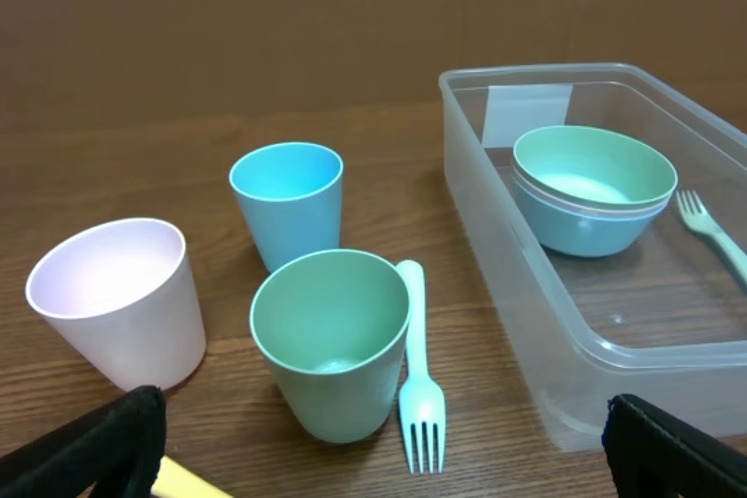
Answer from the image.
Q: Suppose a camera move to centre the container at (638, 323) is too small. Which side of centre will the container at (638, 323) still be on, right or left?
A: right
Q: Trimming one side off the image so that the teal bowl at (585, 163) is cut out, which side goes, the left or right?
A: right
